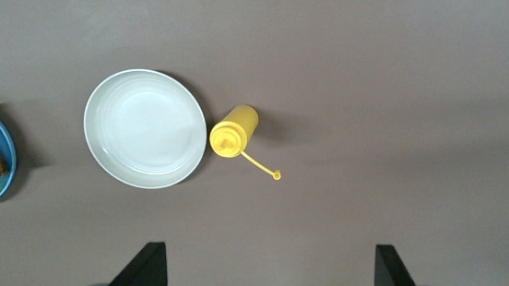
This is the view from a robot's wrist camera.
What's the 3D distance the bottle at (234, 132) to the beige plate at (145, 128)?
around 235 mm
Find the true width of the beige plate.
around 197 mm
